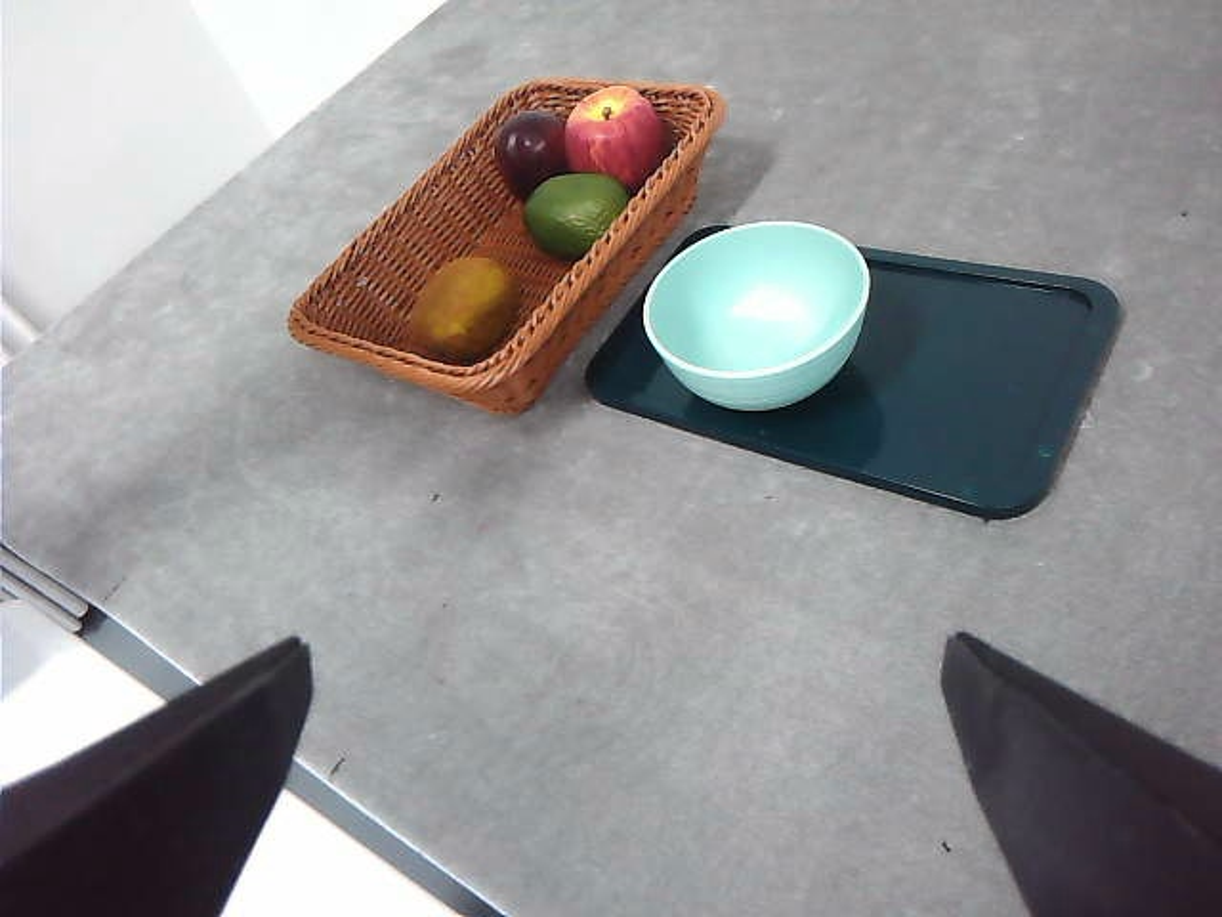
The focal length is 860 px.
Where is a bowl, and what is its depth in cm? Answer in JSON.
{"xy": [758, 310], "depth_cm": 50.8}
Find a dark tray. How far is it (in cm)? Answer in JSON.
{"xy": [993, 383], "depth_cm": 44.6}
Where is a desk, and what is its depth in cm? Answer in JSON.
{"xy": [631, 631], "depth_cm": 41.5}
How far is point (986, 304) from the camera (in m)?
0.481
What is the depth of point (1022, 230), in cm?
51.3
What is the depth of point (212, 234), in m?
0.787
